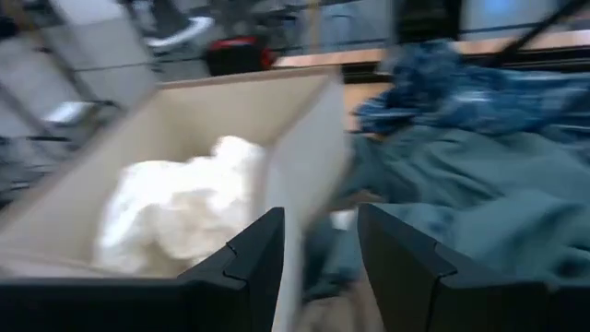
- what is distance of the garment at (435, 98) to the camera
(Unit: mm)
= 444
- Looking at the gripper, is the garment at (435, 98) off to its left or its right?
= right
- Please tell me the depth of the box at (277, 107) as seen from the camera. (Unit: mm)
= 386
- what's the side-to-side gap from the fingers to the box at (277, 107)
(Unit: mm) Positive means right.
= -36
